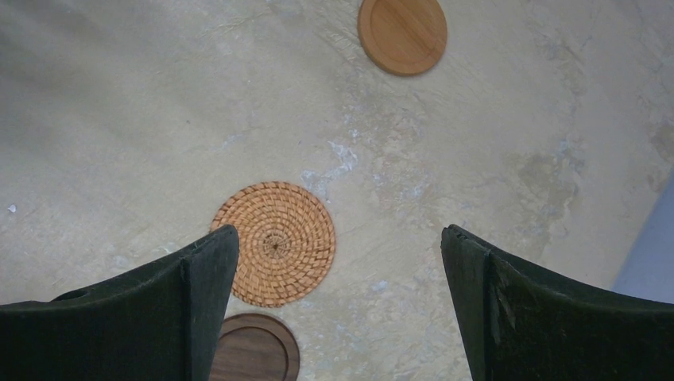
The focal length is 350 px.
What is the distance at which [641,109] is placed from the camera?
1.343ft

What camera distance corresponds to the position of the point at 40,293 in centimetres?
25.6

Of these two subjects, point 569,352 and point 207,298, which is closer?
point 569,352

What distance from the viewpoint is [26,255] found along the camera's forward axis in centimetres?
25.3

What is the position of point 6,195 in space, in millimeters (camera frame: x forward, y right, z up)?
(250, -247, 0)

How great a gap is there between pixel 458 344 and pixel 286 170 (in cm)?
24.5

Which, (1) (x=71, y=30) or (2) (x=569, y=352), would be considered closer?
(2) (x=569, y=352)

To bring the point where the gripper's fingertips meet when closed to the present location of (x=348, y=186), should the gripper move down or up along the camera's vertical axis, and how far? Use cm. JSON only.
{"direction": "up", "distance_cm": 2.4}

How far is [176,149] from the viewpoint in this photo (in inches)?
10.99

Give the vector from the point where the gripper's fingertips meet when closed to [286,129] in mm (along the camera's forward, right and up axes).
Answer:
(152, -48, 73)

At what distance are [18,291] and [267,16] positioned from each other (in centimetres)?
28.9

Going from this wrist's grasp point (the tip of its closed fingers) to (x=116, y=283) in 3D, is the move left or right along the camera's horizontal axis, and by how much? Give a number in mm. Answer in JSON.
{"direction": "left", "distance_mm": 55}

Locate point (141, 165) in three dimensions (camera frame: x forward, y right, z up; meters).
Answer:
(0.273, -0.161, 0.024)

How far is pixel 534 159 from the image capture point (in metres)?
0.37

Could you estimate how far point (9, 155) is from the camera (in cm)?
25.0

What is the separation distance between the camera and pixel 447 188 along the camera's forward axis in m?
0.34

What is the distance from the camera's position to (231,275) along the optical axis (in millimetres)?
140

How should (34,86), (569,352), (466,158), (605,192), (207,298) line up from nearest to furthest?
(569,352) < (207,298) < (34,86) < (466,158) < (605,192)

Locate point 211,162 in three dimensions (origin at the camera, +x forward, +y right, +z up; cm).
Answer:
(28.6, -11.0, 2.8)

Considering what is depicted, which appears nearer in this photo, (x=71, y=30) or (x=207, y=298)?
(x=207, y=298)

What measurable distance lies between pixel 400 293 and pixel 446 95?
19.9cm

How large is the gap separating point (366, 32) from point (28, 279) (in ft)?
1.11

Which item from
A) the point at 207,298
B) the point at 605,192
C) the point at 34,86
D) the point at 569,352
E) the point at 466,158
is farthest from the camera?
the point at 605,192

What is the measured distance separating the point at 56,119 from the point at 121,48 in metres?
0.07

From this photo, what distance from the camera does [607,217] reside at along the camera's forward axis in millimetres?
397

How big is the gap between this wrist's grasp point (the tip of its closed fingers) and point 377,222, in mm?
178

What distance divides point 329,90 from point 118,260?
0.23 metres
